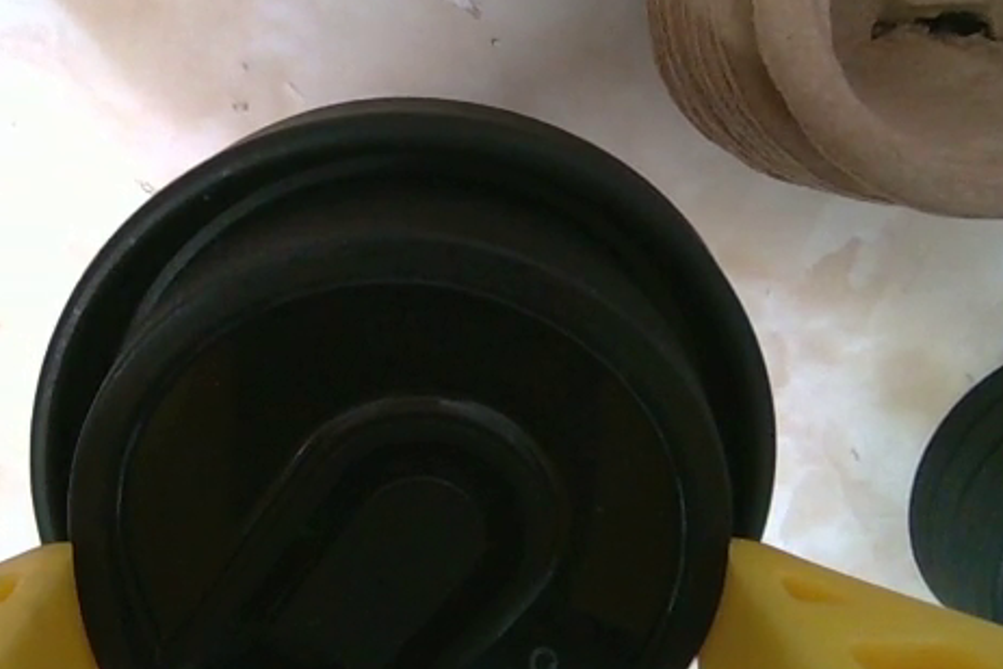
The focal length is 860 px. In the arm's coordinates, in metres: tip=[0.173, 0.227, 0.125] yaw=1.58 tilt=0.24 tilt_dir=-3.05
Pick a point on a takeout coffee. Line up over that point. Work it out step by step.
Takeout coffee: at (408, 460)
Going straight down, the gripper lands at: (400, 595)
Gap right in the picture ~ 0.000 m
Gap up in the picture ~ 0.018 m
Picture right, in the arm's axes = (cos(yaw), sin(yaw)) = (cos(1.58), sin(1.58)) = (-0.009, 1.000)
Picture up, in the arm's axes = (-sin(yaw), cos(yaw)) = (-1.000, -0.009)
Move = gap right * picture right + gap up * picture up = 0.000 * (-0.009, 1.000) + 0.018 * (-1.000, -0.009) = (-0.018, 0.000) m
New position = tip + move = (0.173, 0.227) + (-0.018, 0.000) = (0.155, 0.227) m
Distance to move = sqrt((-0.018)**2 + 0.000**2) = 0.018 m
Lined up before the move (within 0.02 m)? 0.018 < 0.02, so yes
